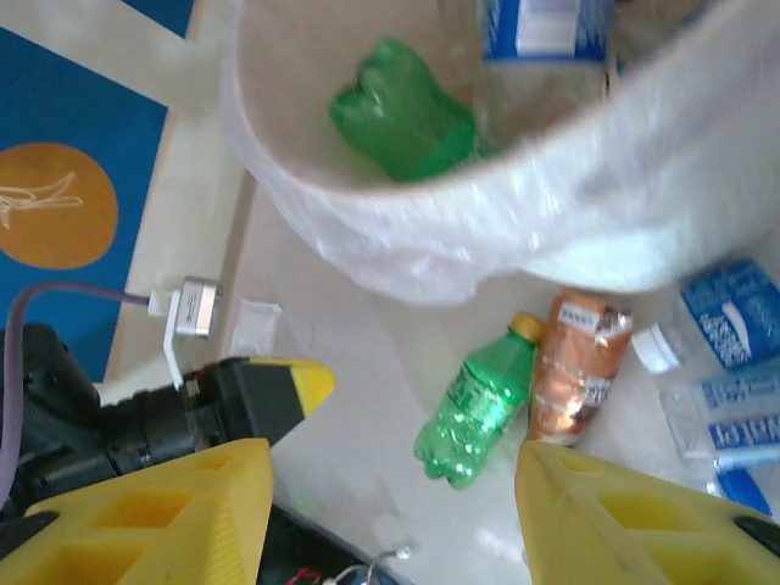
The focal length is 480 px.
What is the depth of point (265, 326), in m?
0.662
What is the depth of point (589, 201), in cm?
15.3
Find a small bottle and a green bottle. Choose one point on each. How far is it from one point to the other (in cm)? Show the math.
Small bottle: pixel (722, 326), depth ≈ 28.9 cm
Green bottle: pixel (483, 399), depth ≈ 38.2 cm
Offset across the image ≈ 14.3 cm
Depth offset = 38.2 - 28.9 = 9.3 cm
Distance = √(offset across the image² + depth offset²) = √(14.3² + 9.3²) = 17.1 cm
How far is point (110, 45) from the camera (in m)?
0.637
